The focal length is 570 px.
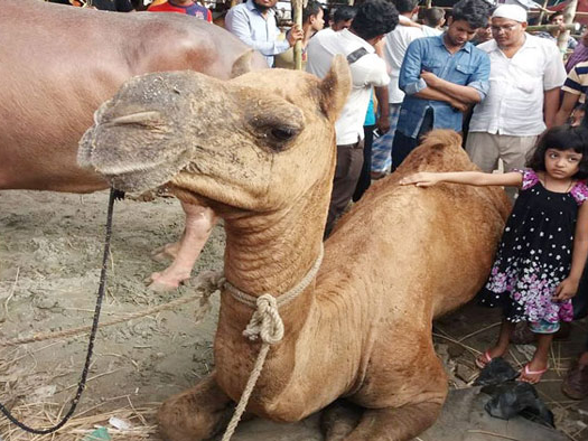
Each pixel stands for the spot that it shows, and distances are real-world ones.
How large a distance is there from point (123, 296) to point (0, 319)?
32.8 inches

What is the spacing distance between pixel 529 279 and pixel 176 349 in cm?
220

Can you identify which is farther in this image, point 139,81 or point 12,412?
point 12,412

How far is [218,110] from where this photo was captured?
1.59 metres

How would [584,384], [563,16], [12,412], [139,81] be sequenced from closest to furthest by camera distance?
1. [139,81]
2. [12,412]
3. [584,384]
4. [563,16]

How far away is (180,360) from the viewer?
11.4 feet

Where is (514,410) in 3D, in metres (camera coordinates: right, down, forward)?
(1.19, 1.02, 3.15)

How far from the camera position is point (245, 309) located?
2.02 meters

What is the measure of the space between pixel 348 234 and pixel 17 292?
8.08 feet

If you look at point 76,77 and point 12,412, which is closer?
point 12,412

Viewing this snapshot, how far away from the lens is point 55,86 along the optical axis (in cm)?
376

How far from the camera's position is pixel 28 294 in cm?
393

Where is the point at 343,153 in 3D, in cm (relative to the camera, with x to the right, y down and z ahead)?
(39, -54, 458)

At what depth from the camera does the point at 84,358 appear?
3400mm

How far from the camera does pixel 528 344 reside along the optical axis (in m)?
4.09

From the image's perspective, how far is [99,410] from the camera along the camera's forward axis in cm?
304

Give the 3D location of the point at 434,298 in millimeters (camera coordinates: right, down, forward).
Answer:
(786, 439, 3257)

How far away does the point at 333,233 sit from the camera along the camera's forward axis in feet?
11.3

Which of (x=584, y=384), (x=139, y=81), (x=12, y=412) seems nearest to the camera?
(x=139, y=81)

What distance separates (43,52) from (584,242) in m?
3.61

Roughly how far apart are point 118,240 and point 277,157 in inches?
138

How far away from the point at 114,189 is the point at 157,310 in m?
1.38

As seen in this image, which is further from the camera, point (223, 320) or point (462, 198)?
point (462, 198)
